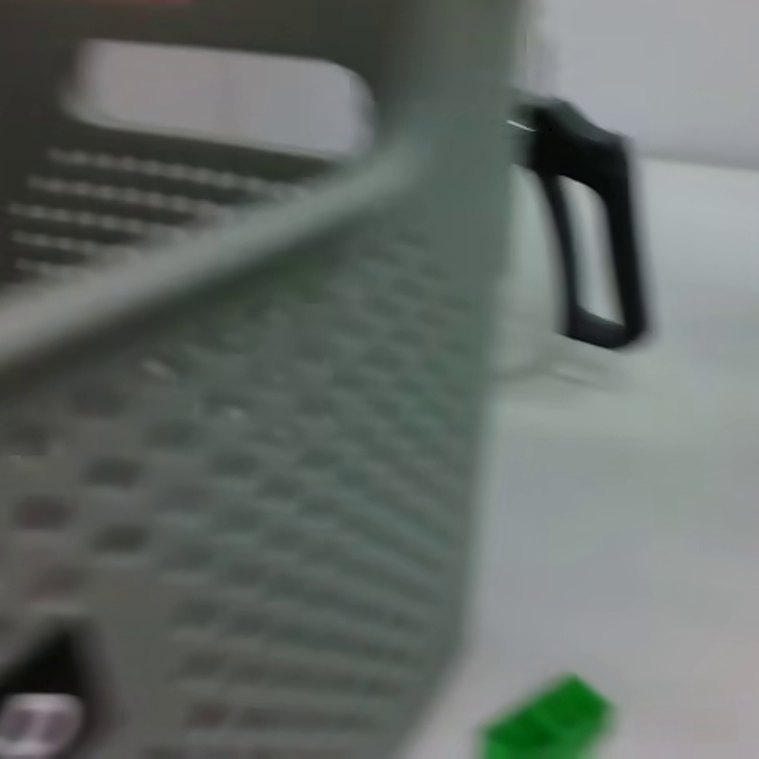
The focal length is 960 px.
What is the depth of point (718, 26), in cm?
74.4
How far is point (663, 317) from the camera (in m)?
0.503
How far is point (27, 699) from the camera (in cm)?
11.7
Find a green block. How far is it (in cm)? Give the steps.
Pixel: (562, 723)
Edges: (503, 717), (609, 717)
Span in pixels = 609 - 503 = 106 px
Physical span ≈ 2.8 cm
Depth = focal length · physical span / span in pixels = 960 · 2.8 / 106 = 25.4 cm
